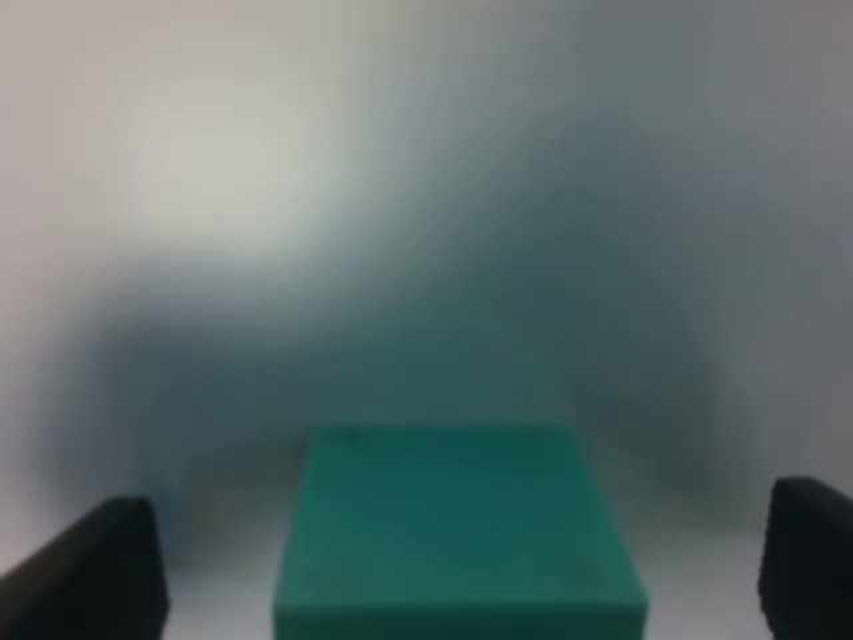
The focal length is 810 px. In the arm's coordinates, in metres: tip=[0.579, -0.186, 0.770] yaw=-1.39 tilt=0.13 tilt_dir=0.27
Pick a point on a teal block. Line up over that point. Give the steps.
Teal block: at (436, 534)
Where the gripper would land: (442, 475)
Offset right in the picture ≈ -0.002 m
Offset up in the picture ≈ 0.008 m, after correcting for the viewing angle (in raw pixels, the point is below the landing spot)
Picture right, in the arm's axes = (cos(yaw), sin(yaw)) = (cos(-1.39), sin(-1.39)) = (0.180, -0.984)
Picture up, in the arm's axes = (-sin(yaw), cos(yaw)) = (0.984, 0.180)
Move = offset right × picture right + offset up × picture up = -0.002 × (0.180, -0.984) + 0.008 × (0.984, 0.180) = (0.008, 0.003) m
Target = tip + move = (0.579, -0.186) + (0.008, 0.003) = (0.587, -0.183) m
Length of the move = √(0.008² + 0.003²) = 0.009 m
Lined up before the move (within 0.02 m)? 0.009 < 0.02, so yes
